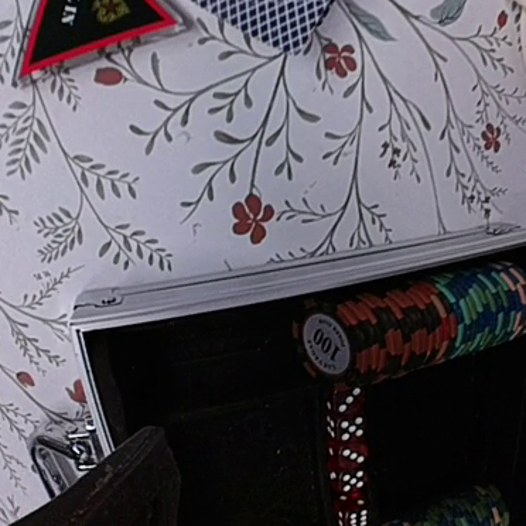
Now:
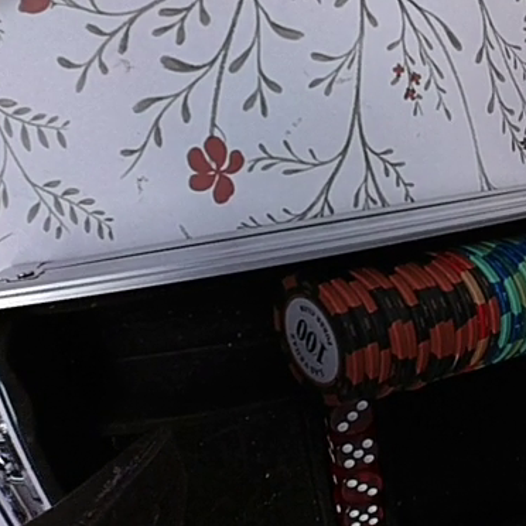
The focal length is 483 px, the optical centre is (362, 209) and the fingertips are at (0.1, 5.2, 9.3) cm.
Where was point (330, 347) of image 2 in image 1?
[343, 348]
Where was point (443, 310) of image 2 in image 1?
[420, 321]
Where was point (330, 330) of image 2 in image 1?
[344, 336]
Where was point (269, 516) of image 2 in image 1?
[276, 487]
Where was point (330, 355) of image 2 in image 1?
[343, 354]
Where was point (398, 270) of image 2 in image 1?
[388, 294]
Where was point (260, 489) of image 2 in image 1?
[272, 464]
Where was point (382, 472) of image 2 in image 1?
[368, 444]
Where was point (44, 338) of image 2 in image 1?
[127, 350]
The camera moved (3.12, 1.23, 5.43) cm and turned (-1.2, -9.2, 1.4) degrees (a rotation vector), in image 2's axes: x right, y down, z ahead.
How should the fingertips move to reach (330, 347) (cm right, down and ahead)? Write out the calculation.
In image 1: (343, 348)
Lens distortion: small
Corrected for the turn = (343, 348) rotated by (1.2, 9.2, -1.4) degrees = (424, 338)
Shift in x = 424 - 330 = 94 px
Pixels from centre = 424 - 362 = 62 px
Depth = (focal length * move right - pixels from centre * move ahead) / shift = (483 * 3.12 - 62 * 5.43) / 94 = (1506.96 - 336.66) / 94 = 1170.3 / 94 = 12.4 cm
Right of the camera = (x - centre x) * depth / focal length = (330 - 362) * 12.4 / 483 = -0.8 cm
Down from the camera = (y - centre y) * depth / focal length = (347 - 209) * 12.4 / 483 = 3.5 cm
Offset = (right, down, depth) - fingertips = (-0.8, 3.5, 12.4) - (0.1, 5.2, 9.3) = (-0.9, -1.7, 3.1) cm
Would the fingertips close on that exact spot? no
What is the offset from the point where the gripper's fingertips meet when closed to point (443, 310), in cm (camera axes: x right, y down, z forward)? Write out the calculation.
In image 1: (420, 321)
Lens distortion: small
Corrected for the turn = (420, 321) rotated by (1.2, 9.2, -1.4) degrees = (503, 311)
Shift in x = 503 - 443 = 60 px
Pixels from centre = 503 - 362 = 141 px
Depth = (focal length * move right - pixels from centre * move ahead) / shift = (483 * 3.12 - 141 * 5.43) / 60 = (1506.96 - 765.63) / 60 = 741.33 / 60 = 12.4 cm
Right of the camera = (x - centre x) * depth / focal length = (443 - 362) * 12.4 / 483 = 2.1 cm
Down from the camera = (y - centre y) * depth / focal length = (310 - 209) * 12.4 / 483 = 2.6 cm
Offset = (right, down, depth) - fingertips = (2.1, 2.6, 12.4) - (0.1, 5.2, 9.3) = (2.0, -2.6, 3.1) cm
Would the fingertips close on that exact spot? no
